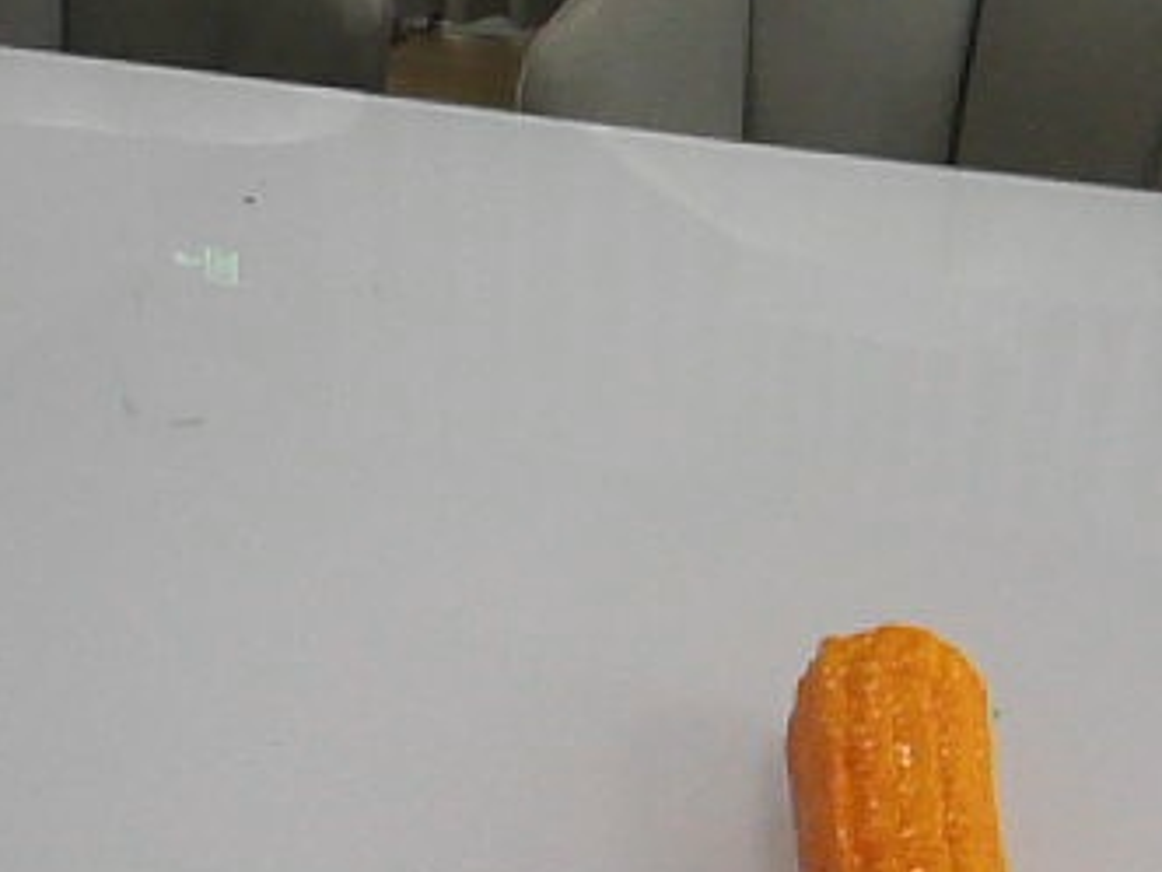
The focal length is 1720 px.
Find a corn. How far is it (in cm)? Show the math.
Location: (894, 789)
Opposite edges: (794, 808), (992, 783)
Size in the image = sqrt((992 - 794)**2 + (808 - 783)**2) = 200 px
Physical size ~ 4.2 cm
Distance = focal length * physical size / size in the image = 1720 * 4.2 / 200 = 36.1 cm
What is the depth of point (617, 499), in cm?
53.8
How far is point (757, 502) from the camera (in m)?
0.54
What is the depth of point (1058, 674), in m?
0.47
